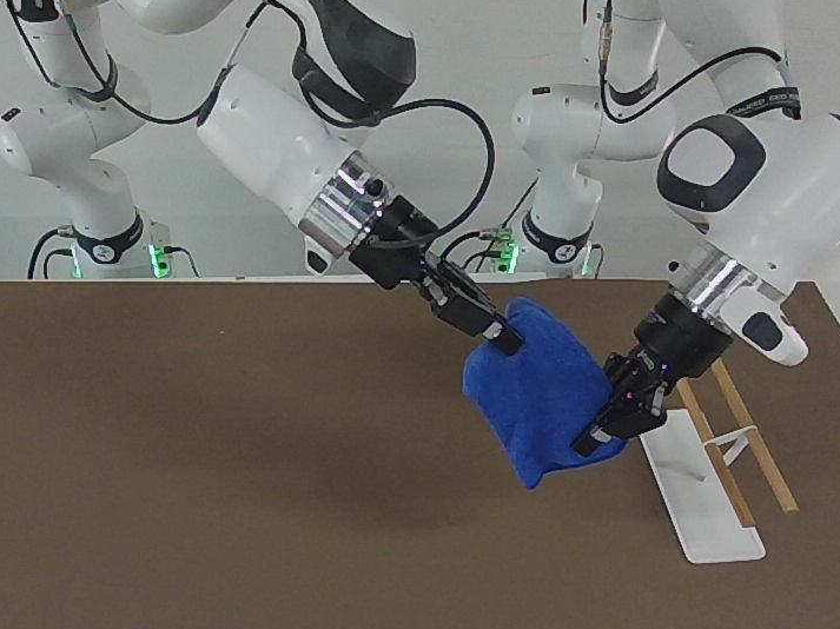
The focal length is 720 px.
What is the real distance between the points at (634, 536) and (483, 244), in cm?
69.4
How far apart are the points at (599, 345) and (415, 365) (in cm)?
30.2
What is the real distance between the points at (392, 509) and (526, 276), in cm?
62.4
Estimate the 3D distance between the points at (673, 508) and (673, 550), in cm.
6.4
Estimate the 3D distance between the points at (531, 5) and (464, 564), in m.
1.199
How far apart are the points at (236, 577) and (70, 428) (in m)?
0.349
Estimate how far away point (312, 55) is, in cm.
64.3
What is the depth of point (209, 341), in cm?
116.4
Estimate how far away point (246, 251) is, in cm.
199.0
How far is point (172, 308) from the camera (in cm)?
120.5
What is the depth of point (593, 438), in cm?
72.4
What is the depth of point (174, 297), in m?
1.220
